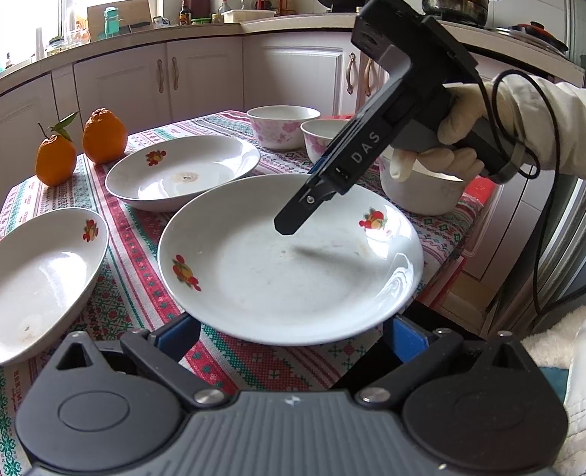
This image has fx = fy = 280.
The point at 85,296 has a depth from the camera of 15 centimeters.
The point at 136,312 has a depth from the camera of 17 centimeters.
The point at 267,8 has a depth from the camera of 117 centimeters.
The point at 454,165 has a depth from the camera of 19 centimeters.
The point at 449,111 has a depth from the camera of 17 centimeters.
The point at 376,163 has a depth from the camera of 37 centimeters.
